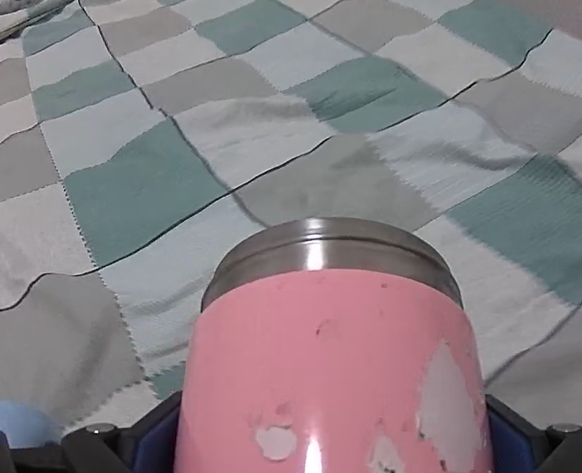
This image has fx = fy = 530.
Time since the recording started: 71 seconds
Tell me the distance from the viewpoint to the spot at pixel (458, 176). In millimeters, please. Number only.
Answer: 346
What's the 3D distance the pink cup at (325, 402) to the spot at pixel (227, 54)? In millimeters, please. Number only.
Answer: 480
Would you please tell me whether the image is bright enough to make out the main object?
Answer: Yes, it's bright enough.
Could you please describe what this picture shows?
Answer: A pink cylindrical container with a silver metal rim and chipped paint is seen close up at the bottom of the view, with dark gripper parts on either side, in front of a wrinkled fabric patterned with green, grey and white checks and dark wavy lines.
Range to the pink cup at (325, 402)? In millimeters, please. Number only.
Answer: 97
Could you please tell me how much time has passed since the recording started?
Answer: 71 seconds
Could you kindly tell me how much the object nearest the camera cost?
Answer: I can't tell its price from a photo.
